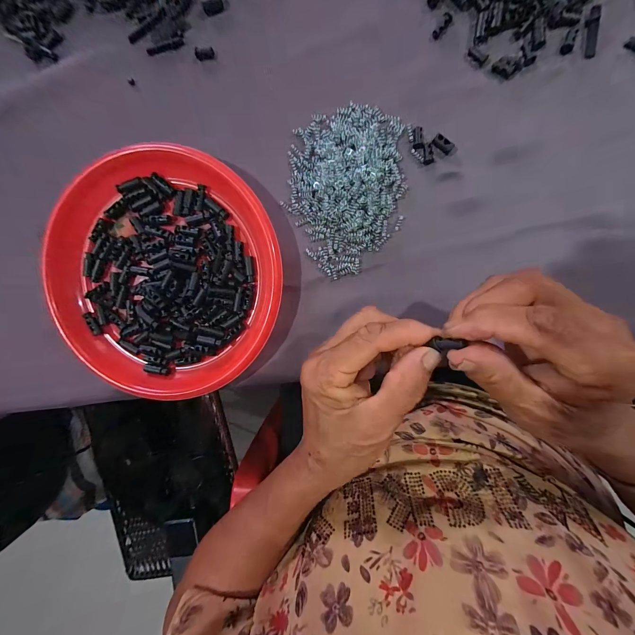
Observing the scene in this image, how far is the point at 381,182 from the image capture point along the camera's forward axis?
0.802 ft

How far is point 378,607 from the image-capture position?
0.514 ft

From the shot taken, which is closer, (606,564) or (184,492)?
(606,564)

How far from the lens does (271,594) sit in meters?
0.210

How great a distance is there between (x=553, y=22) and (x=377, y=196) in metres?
0.187

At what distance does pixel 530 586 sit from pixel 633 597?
48mm

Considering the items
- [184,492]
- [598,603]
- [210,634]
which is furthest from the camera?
[184,492]

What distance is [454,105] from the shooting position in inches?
9.37

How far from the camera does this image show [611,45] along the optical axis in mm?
219

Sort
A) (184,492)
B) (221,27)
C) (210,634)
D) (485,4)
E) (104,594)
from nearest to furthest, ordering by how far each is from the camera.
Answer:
(210,634), (485,4), (221,27), (184,492), (104,594)

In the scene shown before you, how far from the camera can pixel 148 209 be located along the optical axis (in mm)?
266

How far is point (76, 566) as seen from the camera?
4.533 feet

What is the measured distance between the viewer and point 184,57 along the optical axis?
25.9 centimetres

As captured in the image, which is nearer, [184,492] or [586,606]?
[586,606]

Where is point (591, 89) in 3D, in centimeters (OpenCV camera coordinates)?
(22.4, -18.6, 22.5)

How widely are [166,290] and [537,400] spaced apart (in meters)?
0.294

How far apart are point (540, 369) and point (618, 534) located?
0.470ft

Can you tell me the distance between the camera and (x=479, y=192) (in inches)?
9.52

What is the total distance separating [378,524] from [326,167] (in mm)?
289

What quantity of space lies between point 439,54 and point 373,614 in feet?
1.339

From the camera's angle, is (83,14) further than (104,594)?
No

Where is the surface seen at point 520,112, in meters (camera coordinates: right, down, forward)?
(0.171, -0.173, 0.233)

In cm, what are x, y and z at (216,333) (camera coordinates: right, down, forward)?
(-10.0, 1.6, 27.2)
